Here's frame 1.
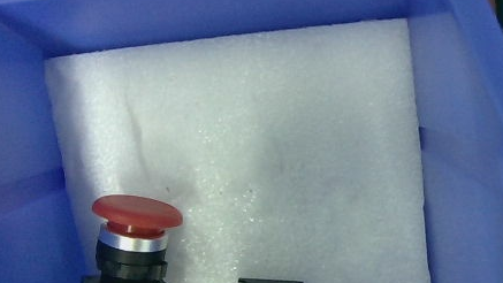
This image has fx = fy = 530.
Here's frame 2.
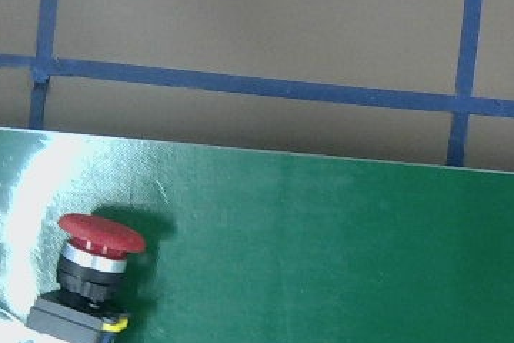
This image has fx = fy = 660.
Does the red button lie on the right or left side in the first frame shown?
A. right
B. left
B
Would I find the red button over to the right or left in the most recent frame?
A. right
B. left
B
